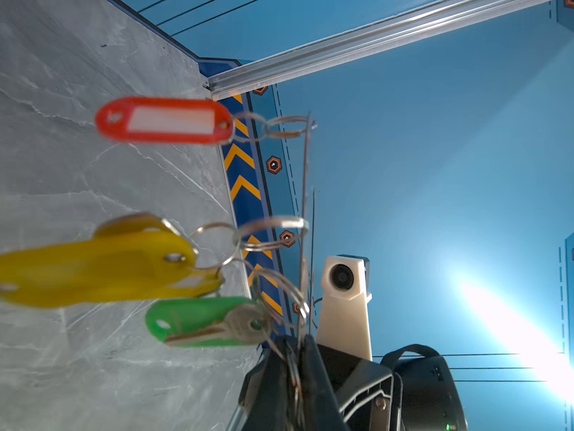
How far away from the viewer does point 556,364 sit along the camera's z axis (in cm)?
57.5

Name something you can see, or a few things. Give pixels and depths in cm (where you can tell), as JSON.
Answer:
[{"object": "table", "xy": [51, 149], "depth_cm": 26.2}, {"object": "keys", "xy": [219, 330]}]

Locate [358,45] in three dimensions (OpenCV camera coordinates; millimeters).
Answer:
(166, -367, 545)

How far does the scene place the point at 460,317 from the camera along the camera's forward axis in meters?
0.613

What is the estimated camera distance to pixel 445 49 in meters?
0.518

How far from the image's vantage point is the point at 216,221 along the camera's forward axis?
1.781ft

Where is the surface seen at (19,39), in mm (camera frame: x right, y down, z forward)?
(-267, -165, 247)

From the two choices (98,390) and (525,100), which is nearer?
(98,390)

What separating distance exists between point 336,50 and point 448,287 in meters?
0.612

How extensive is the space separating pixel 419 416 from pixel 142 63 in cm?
56.1

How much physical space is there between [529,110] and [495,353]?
0.551 meters

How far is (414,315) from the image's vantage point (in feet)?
2.106

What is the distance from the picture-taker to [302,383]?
0.231 ft

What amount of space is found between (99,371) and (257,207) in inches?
18.62

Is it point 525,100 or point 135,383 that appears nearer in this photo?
point 135,383

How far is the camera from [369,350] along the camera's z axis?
0.675ft

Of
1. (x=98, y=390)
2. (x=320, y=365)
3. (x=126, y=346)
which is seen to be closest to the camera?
(x=320, y=365)

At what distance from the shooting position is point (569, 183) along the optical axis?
19.81 inches
